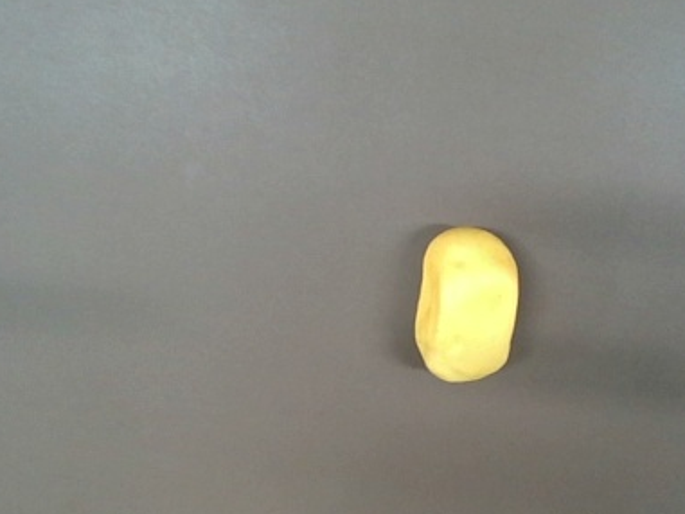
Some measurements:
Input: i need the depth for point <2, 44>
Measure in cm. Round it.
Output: The z-distance from the camera to point <2, 44> is 43 cm.
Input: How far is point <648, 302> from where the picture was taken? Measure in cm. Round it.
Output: Point <648, 302> lies at roughly 43 cm from the camera.
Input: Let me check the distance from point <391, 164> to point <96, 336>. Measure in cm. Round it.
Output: From point <391, 164> to point <96, 336> it is 22 cm.
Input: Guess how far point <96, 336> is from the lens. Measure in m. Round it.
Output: Point <96, 336> sits 0.47 m from the camera.
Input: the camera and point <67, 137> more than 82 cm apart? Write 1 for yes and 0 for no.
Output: 0
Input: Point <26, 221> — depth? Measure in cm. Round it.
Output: From the lens, point <26, 221> is about 45 cm away.
